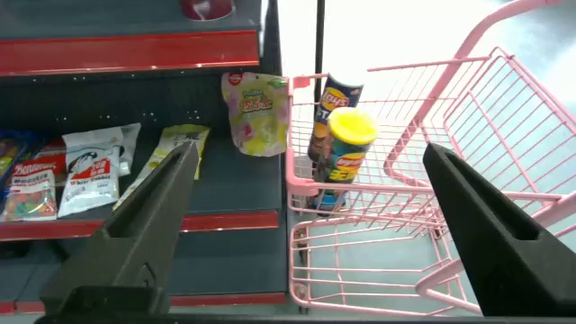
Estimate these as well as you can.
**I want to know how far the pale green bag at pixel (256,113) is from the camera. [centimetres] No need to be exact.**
71 centimetres, roughly.

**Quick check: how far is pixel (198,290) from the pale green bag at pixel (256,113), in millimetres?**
About 603 millimetres apart.

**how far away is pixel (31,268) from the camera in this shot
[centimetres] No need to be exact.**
Approximately 100 centimetres.

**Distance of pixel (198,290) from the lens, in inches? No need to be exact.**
About 37 inches from the camera.

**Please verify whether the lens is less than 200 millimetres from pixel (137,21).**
No

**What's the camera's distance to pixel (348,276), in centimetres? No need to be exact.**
Pixel (348,276) sits about 108 centimetres away.

